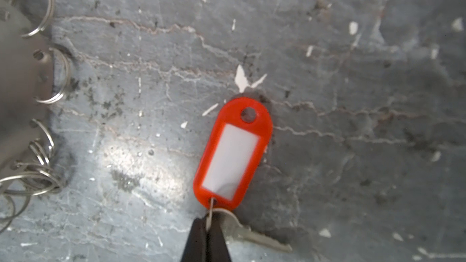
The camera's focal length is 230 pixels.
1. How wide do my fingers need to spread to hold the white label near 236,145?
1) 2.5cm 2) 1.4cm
2
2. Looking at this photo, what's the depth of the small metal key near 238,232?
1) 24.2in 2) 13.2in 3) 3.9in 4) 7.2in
3
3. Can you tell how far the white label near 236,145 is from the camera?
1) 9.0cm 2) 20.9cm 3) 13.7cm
1
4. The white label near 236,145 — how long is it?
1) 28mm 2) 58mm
1
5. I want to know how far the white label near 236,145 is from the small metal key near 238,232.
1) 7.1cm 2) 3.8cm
2
